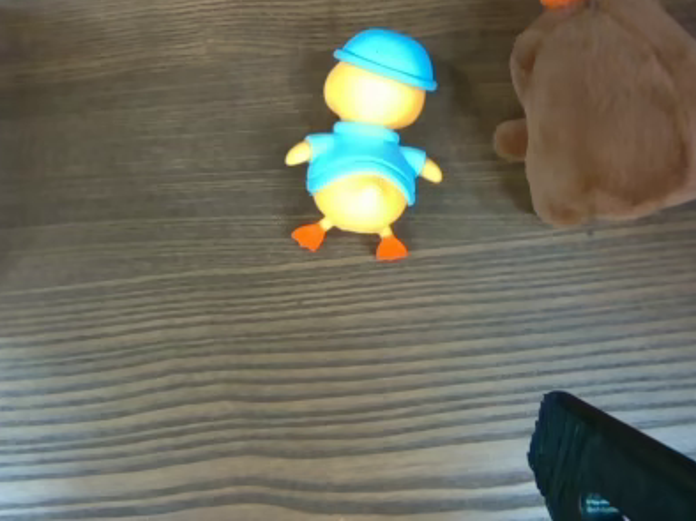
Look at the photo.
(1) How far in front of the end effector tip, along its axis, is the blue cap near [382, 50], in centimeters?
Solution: 21.2 centimeters
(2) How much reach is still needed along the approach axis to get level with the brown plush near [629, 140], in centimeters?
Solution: 16.0 centimeters
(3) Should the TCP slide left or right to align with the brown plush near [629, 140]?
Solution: right
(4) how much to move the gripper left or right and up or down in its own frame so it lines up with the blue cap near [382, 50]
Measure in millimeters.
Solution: 55 millimeters to the right and 22 millimeters up
